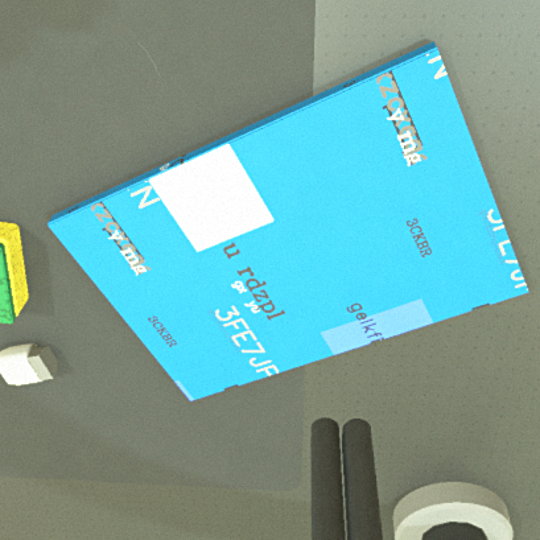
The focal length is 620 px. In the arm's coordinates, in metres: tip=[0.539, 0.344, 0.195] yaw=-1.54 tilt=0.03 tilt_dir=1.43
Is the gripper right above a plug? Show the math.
Plug: pixel (27, 363)
Spot straight below the gripper: (330, 83)
Error right in the picture ≈ -0.191 m
Error up in the picture ≈ -0.188 m
Picture right, in the arm's axes = (cos(yaw), sin(yaw)) = (cos(-1.54), sin(-1.54)) = (0.031, -1.000)
Picture up, in the arm's axes = (-sin(yaw), cos(yaw)) = (1.000, 0.031)
Move = error right × picture right + error up × picture up = -0.191 × (0.031, -1.000) + (-0.188) × (1.000, 0.031) = (-0.194, 0.185) m
Goal = tip + move = (0.539, 0.344) + (-0.194, 0.185) = (0.345, 0.529) m
Distance to move = √((-0.194)² + 0.185²) = 0.268 m
Lined up (within 0.02 m)? 0.268 ≥ 0.02, so no
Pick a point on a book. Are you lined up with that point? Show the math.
Book: pixel (303, 233)
Spot straight below the gripper: (330, 83)
Error right in the picture ≈ -0.012 m
Error up in the picture ≈ -0.083 m
Picture right, in the arm's axes = (cos(yaw), sin(yaw)) = (cos(-1.54), sin(-1.54)) = (0.031, -1.000)
Picture up, in the arm's axes = (-sin(yaw), cos(yaw)) = (1.000, 0.031)
Move = error right × picture right + error up × picture up = -0.012 × (0.031, -1.000) + (-0.083) × (1.000, 0.031) = (-0.083, 0.009) m
Goal = tip + move = (0.539, 0.344) + (-0.083, 0.009) = (0.456, 0.353) m
Distance to move = √((-0.083)² + 0.009²) = 0.083 m
Lined up (within 0.02 m)? 0.083 ≥ 0.02, so no
